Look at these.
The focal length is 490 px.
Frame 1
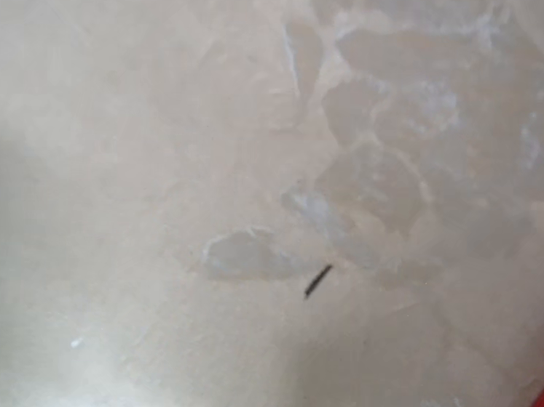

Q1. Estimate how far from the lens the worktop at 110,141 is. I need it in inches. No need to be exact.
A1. 6 inches

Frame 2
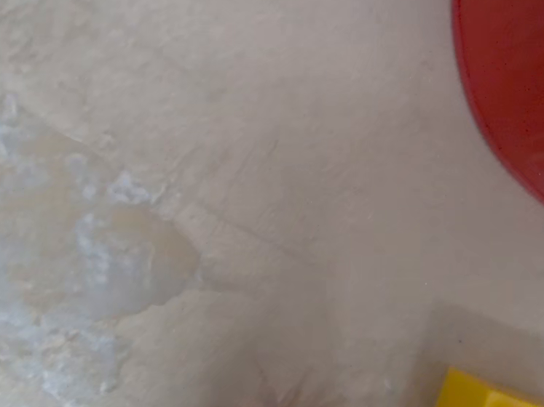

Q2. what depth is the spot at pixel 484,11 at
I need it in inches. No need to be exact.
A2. 4 inches

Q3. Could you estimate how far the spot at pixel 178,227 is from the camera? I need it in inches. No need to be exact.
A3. 4 inches

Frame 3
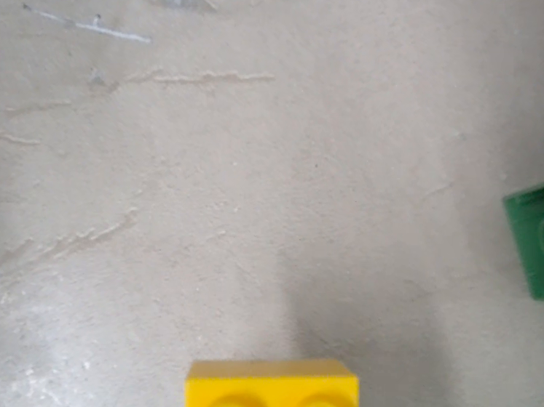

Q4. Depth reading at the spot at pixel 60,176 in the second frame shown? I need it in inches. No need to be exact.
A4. 4 inches

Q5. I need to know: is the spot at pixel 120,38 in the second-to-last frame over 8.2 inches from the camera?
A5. nope

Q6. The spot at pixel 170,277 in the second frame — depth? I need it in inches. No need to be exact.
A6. 4 inches

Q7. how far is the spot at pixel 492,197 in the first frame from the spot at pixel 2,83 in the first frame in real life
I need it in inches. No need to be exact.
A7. 6 inches

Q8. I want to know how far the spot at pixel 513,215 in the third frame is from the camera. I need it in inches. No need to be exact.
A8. 6 inches

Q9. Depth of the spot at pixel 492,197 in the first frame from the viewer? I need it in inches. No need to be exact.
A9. 6 inches

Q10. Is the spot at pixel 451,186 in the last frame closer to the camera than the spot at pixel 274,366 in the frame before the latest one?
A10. nope

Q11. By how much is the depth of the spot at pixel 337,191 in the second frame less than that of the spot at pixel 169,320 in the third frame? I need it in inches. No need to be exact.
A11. 1 inch

